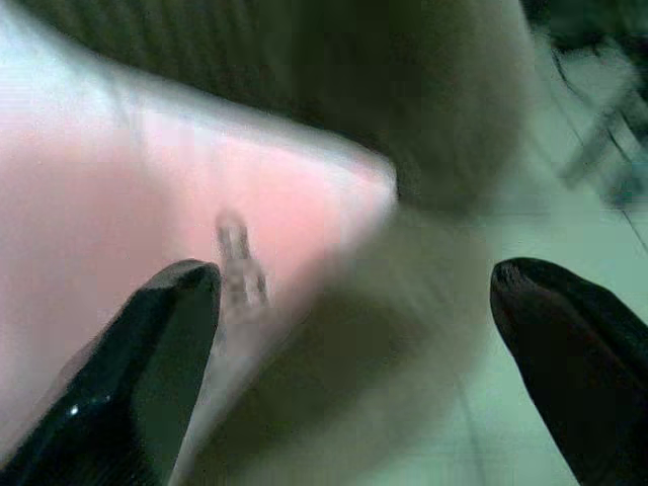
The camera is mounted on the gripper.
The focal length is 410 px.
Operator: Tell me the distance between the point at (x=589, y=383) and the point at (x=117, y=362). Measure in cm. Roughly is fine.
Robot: 8 centimeters.
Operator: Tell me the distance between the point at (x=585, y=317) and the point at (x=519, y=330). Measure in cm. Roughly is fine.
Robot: 2 centimeters.
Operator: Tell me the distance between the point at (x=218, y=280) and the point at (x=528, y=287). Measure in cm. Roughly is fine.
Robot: 7 centimeters.
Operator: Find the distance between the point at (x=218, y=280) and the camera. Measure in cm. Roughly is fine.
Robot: 11 centimeters.
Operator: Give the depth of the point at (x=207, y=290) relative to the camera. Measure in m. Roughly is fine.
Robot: 0.09 meters.
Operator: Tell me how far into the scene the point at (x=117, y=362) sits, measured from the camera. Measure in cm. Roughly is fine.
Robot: 6 centimeters.
